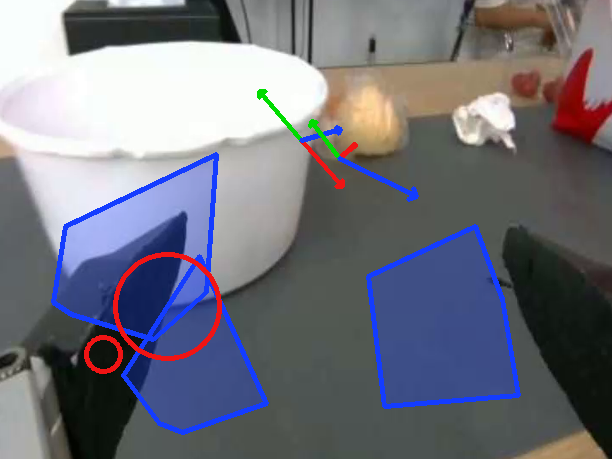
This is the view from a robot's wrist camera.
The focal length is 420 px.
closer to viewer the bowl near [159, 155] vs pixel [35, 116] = bowl near [159, 155]
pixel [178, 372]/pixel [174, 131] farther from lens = pixel [174, 131]
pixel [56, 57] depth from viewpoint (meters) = 0.67
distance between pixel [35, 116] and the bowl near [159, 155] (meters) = 0.17
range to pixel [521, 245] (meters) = 0.12
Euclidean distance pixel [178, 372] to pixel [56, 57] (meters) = 0.61
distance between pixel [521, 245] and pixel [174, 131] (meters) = 0.36
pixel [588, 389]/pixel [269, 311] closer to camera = pixel [588, 389]
